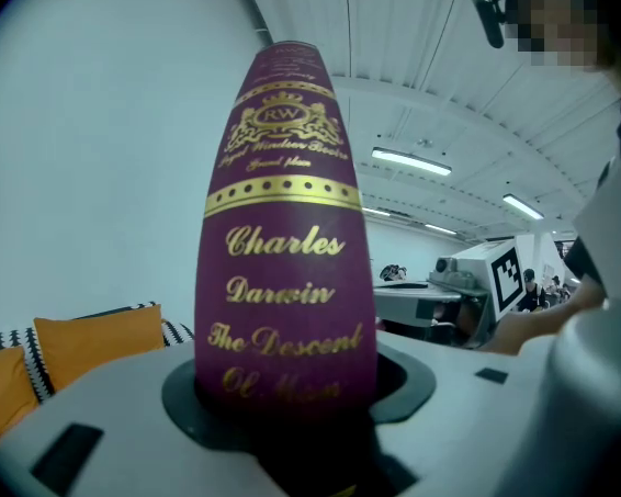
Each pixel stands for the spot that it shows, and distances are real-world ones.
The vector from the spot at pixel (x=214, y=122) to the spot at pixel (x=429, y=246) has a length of 631 cm.
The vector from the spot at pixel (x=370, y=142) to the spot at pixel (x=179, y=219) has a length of 273 cm.
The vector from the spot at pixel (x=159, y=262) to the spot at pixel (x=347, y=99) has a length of 240 cm.
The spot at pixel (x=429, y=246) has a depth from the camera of 502 cm.
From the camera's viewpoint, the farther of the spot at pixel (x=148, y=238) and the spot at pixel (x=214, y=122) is the spot at pixel (x=214, y=122).
